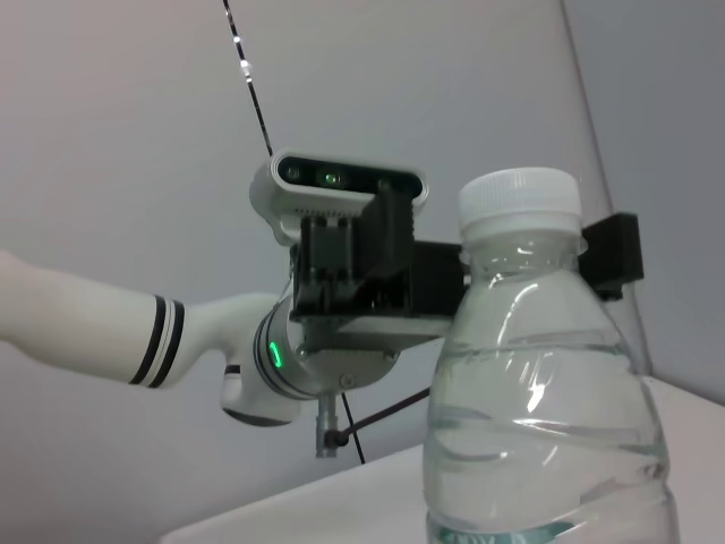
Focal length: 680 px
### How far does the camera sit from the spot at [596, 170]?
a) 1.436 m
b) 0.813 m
b)

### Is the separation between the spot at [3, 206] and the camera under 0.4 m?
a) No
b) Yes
a)

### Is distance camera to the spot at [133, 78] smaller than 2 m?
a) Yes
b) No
a)

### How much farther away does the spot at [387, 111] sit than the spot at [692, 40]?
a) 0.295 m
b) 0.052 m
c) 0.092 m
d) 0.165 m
d)

